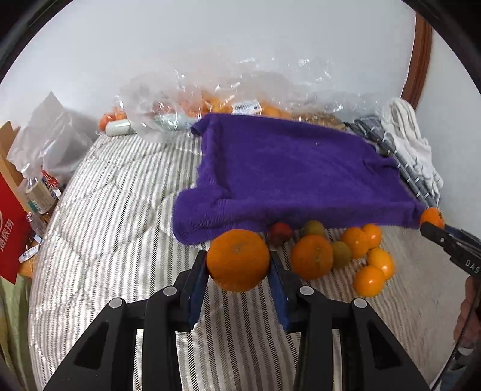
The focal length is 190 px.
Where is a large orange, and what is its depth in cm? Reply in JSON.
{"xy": [236, 251], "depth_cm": 10.0}
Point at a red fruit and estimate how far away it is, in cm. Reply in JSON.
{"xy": [280, 233], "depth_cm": 16.8}
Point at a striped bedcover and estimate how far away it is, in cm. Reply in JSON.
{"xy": [114, 217], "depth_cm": 17.9}
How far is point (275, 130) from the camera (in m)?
0.30
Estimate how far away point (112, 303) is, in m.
0.06
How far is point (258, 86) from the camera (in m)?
0.34
